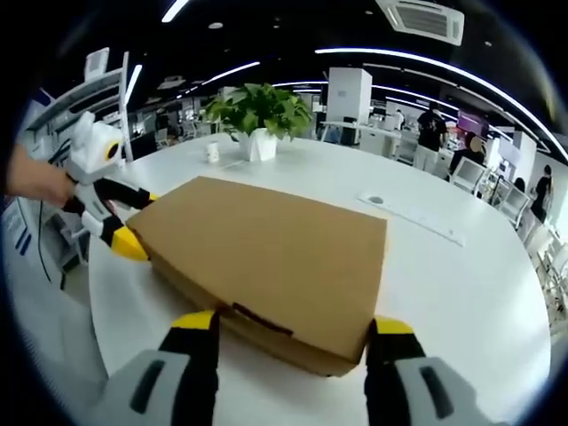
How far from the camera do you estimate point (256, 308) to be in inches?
3.86

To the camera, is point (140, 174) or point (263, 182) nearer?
point (263, 182)

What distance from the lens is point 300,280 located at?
0.374 feet

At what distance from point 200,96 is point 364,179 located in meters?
7.036

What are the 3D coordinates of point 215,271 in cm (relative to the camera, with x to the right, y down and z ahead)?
(-5.3, 2.9, 11.9)

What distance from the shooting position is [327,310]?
0.318 ft

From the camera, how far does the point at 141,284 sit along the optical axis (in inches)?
8.00

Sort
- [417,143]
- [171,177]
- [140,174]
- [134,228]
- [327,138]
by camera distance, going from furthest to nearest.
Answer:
[327,138] > [417,143] > [140,174] > [171,177] > [134,228]

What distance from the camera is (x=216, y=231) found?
15.3 cm

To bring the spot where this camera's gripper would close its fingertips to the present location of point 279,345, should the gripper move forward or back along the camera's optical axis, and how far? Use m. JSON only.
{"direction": "back", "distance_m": 0.026}

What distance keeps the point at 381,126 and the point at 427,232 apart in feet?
16.712

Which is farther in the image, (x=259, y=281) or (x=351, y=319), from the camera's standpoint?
(x=259, y=281)

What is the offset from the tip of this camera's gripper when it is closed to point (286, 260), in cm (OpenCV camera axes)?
(-1.5, -3.3, 0.0)

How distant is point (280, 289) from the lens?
109 mm

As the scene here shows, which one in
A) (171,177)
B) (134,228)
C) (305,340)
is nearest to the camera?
(305,340)

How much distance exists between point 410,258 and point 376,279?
0.677 feet

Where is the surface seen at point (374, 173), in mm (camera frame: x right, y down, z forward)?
(294, -197, 603)

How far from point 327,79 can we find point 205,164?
19.714ft

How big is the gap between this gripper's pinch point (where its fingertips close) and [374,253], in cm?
6.4

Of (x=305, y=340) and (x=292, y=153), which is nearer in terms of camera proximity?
(x=305, y=340)

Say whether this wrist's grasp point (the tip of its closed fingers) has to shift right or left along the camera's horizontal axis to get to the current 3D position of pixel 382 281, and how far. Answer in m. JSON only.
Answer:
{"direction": "right", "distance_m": 0.114}

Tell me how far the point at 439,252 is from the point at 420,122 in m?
2.697

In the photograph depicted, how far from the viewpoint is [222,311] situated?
0.112 metres

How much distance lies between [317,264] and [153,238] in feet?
0.523

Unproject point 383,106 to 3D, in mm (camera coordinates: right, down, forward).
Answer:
(3147, -4174, 4840)

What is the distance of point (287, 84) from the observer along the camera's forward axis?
5.068 m

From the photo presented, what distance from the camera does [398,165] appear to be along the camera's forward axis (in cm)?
76.3
